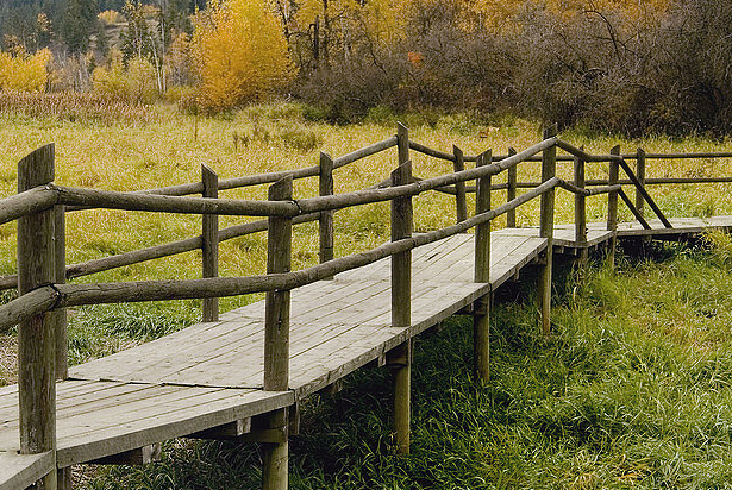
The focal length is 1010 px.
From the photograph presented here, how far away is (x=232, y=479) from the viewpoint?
557 cm

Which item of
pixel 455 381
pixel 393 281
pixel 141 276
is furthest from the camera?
pixel 141 276

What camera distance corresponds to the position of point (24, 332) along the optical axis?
3.19 metres

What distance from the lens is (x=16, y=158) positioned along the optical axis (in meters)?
17.7

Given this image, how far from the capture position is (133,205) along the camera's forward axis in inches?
152

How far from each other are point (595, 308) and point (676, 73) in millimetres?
18279

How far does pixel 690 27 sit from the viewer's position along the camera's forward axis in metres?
26.6

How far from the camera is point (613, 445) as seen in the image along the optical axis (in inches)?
256

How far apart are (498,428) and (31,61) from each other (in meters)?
77.8

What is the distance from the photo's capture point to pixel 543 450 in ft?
21.0

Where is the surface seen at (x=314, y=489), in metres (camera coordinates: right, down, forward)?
(-0.28, 1.34, 5.46)

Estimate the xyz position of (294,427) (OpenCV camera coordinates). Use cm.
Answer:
(-34, 87, 473)

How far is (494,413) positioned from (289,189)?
255 cm

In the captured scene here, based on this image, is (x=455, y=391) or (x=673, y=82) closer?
(x=455, y=391)

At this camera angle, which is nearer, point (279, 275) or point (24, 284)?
point (24, 284)

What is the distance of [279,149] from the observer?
69.2 feet

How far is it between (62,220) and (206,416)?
3.20ft

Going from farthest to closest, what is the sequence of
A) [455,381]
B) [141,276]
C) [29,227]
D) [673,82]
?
[673,82] > [141,276] > [455,381] > [29,227]

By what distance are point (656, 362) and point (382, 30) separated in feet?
110

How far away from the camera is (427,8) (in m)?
35.6

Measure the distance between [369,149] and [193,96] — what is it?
34176 millimetres

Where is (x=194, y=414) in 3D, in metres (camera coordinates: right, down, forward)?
(-0.69, 0.68, 3.99)

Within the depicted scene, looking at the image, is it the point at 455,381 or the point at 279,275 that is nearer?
the point at 279,275
